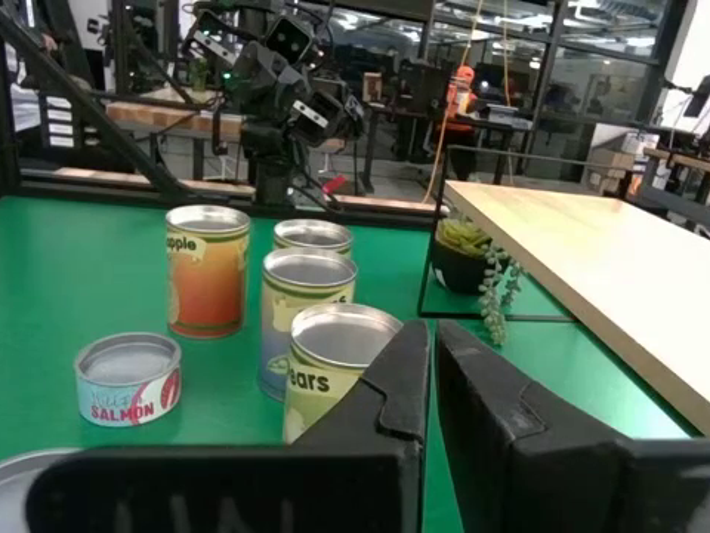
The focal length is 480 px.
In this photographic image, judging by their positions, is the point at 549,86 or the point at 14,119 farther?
the point at 549,86

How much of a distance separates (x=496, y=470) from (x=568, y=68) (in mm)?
5321

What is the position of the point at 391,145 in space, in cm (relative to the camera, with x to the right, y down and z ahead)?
(35.3, -115.4, 458.8)

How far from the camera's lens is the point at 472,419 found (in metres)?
0.073

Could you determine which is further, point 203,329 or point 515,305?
point 515,305

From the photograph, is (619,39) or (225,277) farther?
(619,39)

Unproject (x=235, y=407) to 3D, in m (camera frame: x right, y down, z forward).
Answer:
(-0.086, 0.103, 0.360)

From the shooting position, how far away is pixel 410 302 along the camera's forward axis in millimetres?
542

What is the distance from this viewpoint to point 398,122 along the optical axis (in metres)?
4.508

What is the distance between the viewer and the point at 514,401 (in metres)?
0.066

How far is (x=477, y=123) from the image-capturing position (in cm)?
429.5

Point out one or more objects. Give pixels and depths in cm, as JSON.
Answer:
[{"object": "cans", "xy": [324, 348], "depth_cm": 26.9}]

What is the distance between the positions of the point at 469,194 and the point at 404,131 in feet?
14.090

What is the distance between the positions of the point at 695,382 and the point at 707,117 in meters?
4.224

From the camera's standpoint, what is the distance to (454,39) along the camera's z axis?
4465mm

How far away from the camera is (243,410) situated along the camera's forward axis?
0.359 m

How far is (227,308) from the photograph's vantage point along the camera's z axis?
1.440 feet

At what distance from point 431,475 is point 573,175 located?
5.094m
